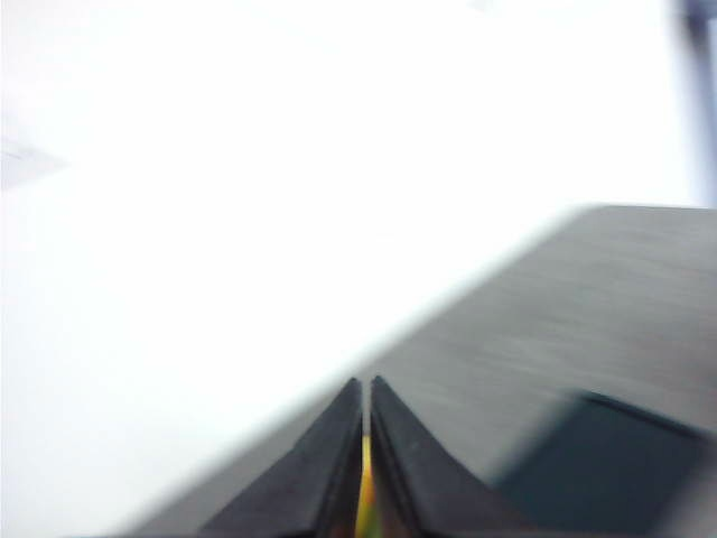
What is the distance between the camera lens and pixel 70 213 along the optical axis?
62.5 centimetres

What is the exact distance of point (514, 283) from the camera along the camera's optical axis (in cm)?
101.0

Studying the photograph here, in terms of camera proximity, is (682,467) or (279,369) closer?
(682,467)

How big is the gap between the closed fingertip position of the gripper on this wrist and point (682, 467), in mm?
539

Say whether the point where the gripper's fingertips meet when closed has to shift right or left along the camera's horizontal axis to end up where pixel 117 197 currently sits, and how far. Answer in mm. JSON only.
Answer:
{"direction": "left", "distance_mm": 319}

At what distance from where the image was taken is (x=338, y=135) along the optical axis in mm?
816

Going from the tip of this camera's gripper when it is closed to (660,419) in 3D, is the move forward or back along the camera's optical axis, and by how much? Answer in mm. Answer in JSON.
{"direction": "forward", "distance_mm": 464}

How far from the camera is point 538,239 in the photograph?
1.13 metres

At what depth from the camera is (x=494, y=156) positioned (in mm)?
1015

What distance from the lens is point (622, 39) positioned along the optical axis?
3.750 ft

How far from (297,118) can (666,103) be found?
94.8cm

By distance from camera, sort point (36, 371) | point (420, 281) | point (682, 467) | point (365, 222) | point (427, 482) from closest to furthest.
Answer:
point (427, 482) → point (682, 467) → point (36, 371) → point (365, 222) → point (420, 281)

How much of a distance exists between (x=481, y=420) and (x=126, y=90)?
0.62m

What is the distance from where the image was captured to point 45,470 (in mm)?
654

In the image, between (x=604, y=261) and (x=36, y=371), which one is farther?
(x=604, y=261)

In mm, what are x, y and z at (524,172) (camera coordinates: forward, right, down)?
(1067, 330, -205)

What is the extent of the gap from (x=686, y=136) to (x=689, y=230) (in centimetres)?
34.8

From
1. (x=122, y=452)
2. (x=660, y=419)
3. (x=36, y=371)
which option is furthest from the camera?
(x=122, y=452)

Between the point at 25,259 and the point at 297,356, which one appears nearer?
the point at 25,259

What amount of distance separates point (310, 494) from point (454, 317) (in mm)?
907

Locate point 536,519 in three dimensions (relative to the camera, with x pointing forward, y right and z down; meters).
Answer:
(0.521, 0.172, 0.255)

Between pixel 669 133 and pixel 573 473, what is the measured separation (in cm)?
100.3

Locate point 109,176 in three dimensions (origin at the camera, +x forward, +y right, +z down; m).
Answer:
(0.643, -0.324, -0.117)

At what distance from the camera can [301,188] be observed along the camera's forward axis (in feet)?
2.60

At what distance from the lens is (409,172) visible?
2.971 ft

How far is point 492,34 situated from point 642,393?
2.263 ft

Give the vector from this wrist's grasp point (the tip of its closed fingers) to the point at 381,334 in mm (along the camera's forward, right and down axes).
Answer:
(801, 25, 89)
